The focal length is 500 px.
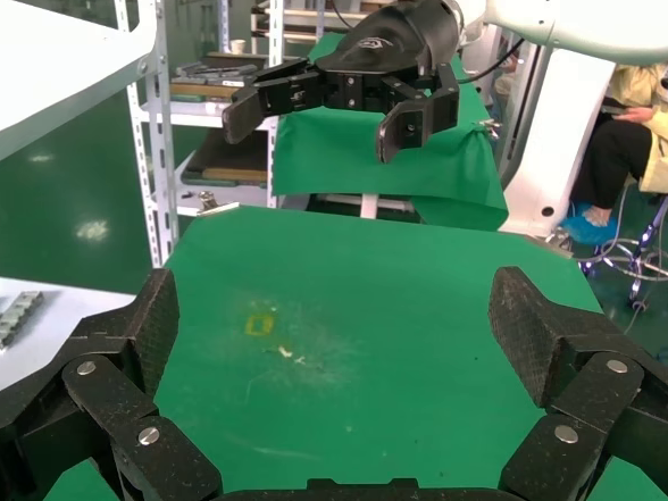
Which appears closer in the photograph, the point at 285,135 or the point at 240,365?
the point at 240,365

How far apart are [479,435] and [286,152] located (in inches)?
46.74

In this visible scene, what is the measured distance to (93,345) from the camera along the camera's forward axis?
11.1cm

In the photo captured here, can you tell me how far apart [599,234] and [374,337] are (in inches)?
89.26

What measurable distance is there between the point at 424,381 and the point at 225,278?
0.984 feet

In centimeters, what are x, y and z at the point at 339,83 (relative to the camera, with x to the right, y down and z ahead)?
(0.3, -12.8, 37.9)

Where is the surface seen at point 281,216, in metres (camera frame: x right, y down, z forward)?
(-0.094, -0.059, 0.855)

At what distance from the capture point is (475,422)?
1.746 feet

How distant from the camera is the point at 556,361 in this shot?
12.3 centimetres

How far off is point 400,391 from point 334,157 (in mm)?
1091

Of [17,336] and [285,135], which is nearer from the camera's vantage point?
[17,336]

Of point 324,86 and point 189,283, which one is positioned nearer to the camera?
point 324,86

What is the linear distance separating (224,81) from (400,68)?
4.838ft

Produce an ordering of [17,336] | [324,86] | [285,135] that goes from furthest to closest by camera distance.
[285,135] → [17,336] → [324,86]

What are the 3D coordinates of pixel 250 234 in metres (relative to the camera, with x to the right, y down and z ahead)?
(-0.137, -0.026, 0.794)

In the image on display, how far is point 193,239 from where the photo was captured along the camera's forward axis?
2.507 ft

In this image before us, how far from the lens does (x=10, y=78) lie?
0.45m

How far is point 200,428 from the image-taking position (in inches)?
18.66

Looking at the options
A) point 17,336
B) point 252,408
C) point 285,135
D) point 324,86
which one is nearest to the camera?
point 324,86

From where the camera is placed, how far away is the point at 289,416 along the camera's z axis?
50.5cm

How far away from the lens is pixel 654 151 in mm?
2252

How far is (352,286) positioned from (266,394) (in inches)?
9.19

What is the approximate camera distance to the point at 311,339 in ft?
1.99
